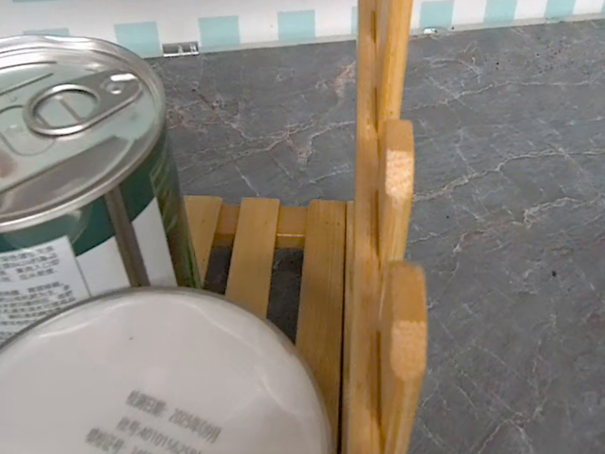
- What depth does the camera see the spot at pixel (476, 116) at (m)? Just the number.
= 0.401
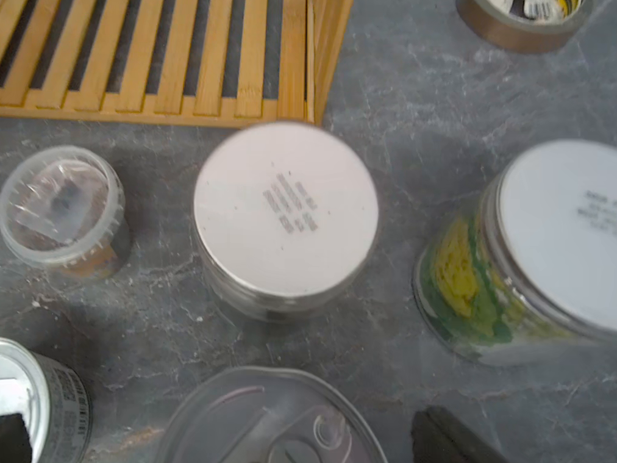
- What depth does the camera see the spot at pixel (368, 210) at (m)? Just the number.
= 0.196
